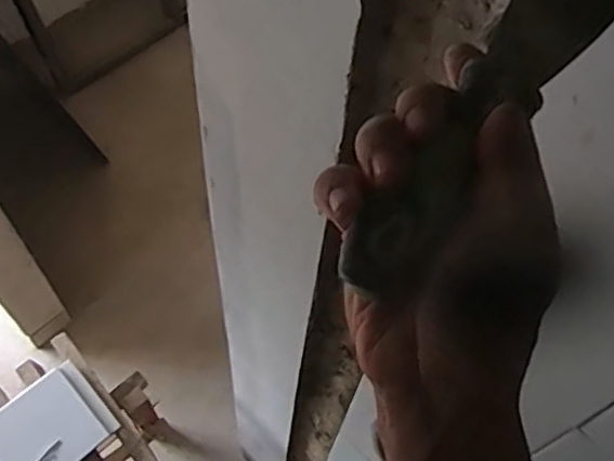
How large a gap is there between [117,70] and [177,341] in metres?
1.150

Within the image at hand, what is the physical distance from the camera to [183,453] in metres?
2.116

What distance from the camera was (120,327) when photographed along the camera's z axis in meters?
2.500

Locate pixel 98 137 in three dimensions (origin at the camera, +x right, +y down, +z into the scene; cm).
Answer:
(-84.3, -37.3, 270.6)

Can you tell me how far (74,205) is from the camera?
2664 millimetres

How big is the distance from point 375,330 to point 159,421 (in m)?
1.871

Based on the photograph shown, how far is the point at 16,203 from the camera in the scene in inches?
105.37

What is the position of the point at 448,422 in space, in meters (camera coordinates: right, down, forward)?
(0.053, 0.072, 0.252)

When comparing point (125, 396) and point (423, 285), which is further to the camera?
point (125, 396)

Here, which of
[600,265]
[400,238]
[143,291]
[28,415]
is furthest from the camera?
[143,291]

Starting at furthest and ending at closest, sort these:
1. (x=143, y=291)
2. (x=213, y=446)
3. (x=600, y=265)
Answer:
(x=143, y=291)
(x=213, y=446)
(x=600, y=265)

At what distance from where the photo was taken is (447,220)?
247 millimetres

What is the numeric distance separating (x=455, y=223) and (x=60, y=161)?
8.802ft

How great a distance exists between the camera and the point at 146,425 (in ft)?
6.455

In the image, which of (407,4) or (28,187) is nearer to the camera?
(407,4)

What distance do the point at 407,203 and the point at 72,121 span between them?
8.793 ft

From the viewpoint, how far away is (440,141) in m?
0.255

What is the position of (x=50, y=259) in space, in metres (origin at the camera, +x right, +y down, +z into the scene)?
(-0.984, 0.110, 2.564)

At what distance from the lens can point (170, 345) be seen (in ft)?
8.134

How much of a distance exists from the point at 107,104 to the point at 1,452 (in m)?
1.715

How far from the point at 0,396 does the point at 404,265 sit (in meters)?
1.384

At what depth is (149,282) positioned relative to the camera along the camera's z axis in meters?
2.537

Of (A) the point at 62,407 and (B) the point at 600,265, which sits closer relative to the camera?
(B) the point at 600,265
